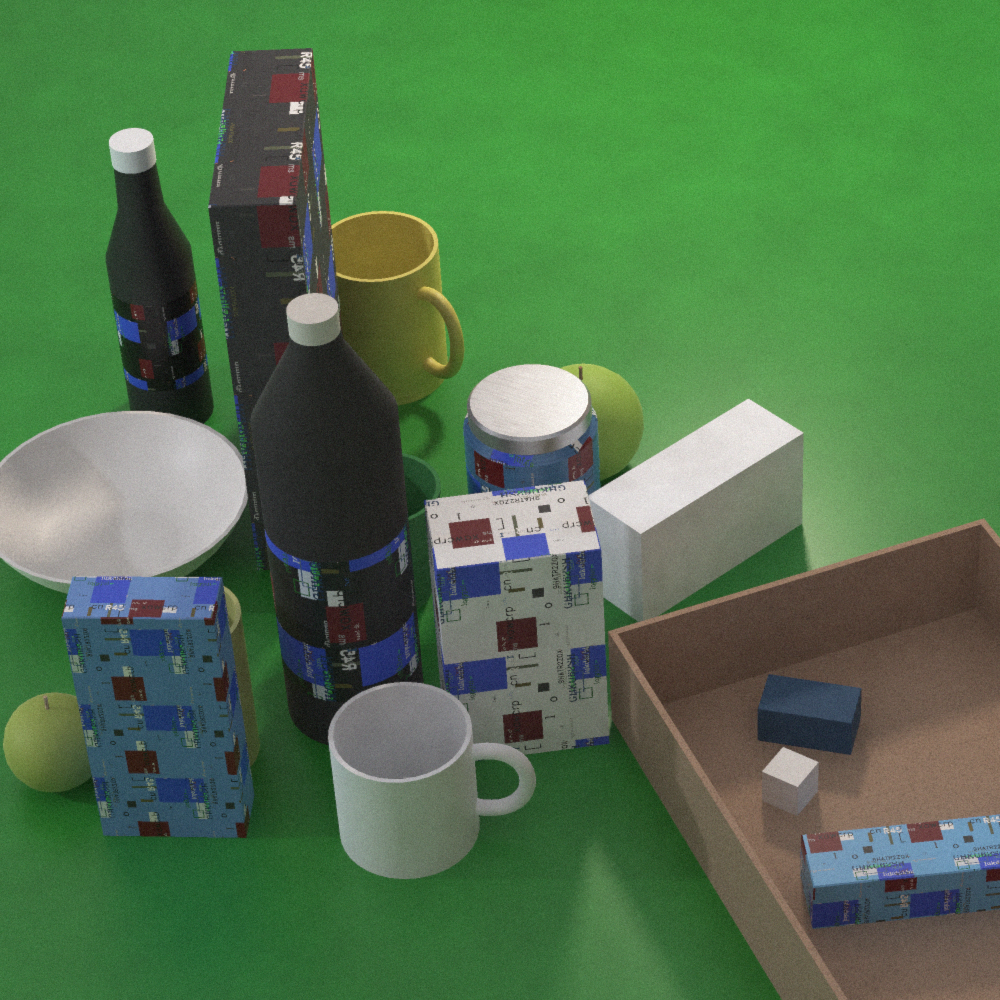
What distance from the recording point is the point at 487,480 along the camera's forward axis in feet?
6.457

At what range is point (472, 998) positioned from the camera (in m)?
1.749

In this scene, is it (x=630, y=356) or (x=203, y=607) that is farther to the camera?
(x=630, y=356)

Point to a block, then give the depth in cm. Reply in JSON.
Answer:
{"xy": [809, 714], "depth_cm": 187.1}

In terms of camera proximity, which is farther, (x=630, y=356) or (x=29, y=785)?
(x=630, y=356)

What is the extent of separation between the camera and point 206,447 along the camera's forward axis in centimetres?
209.4

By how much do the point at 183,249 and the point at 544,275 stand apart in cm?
32.4

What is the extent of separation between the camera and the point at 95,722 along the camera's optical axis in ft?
5.910

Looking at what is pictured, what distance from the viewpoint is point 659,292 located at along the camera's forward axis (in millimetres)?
2271

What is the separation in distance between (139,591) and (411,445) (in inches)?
16.53

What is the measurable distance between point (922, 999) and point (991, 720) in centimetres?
23.5

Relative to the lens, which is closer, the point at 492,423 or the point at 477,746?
the point at 477,746

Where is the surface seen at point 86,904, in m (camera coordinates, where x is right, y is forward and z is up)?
(-0.248, 1.821, -0.243)

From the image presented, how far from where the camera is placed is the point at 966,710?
1.905 meters

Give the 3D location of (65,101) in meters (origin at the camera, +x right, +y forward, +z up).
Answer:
(-0.361, 2.522, 0.331)

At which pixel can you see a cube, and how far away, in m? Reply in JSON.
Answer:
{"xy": [790, 781], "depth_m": 1.831}

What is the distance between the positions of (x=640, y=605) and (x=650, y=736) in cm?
15.1

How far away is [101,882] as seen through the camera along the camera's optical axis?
6.019 feet

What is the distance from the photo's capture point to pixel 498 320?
2254 mm
